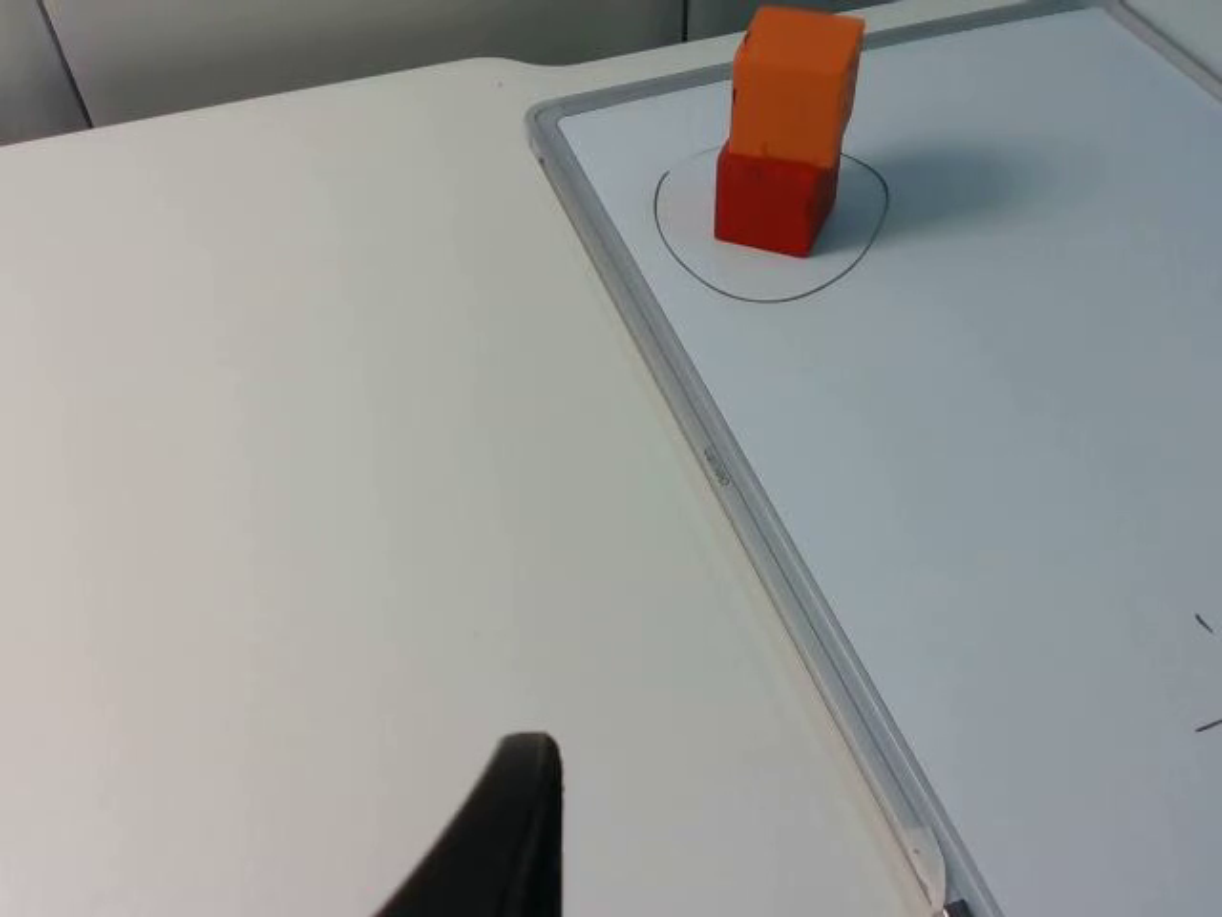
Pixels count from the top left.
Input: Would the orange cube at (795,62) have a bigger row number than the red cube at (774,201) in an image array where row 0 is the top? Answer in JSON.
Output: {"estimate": "no"}
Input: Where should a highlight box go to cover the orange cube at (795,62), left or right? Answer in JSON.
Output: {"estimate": "right"}
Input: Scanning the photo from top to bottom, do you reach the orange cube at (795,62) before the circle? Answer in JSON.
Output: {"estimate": "yes"}
